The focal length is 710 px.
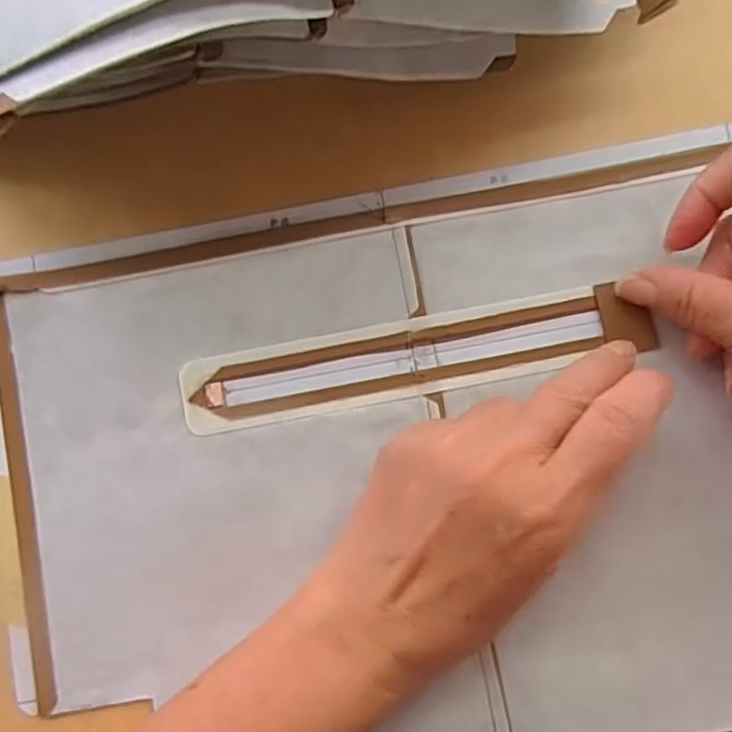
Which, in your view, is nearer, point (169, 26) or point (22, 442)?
point (169, 26)

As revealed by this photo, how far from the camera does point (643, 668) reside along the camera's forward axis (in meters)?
0.29

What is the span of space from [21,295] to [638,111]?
28.2cm

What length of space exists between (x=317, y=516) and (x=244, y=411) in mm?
55

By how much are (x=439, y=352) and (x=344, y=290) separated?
49 millimetres

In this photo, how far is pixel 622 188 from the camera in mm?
312

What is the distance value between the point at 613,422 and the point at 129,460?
193 mm

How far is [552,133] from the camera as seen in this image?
32.0 centimetres

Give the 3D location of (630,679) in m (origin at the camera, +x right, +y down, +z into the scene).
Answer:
(0.108, 0.127, 0.289)

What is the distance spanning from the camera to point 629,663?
0.953 feet

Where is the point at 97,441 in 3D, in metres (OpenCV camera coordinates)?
(-0.115, 0.032, 0.299)

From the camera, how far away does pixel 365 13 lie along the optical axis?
250 millimetres

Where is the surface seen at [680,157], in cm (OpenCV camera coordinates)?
(13.6, -9.0, 31.3)

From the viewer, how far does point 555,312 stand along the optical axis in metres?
0.31

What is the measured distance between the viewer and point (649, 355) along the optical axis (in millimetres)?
308

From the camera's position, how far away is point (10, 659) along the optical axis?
28.9 cm

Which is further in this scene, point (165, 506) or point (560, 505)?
point (165, 506)

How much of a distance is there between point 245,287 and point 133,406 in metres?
0.07

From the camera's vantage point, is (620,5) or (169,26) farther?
(620,5)

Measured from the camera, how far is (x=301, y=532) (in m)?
0.29

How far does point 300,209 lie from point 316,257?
2.4 centimetres
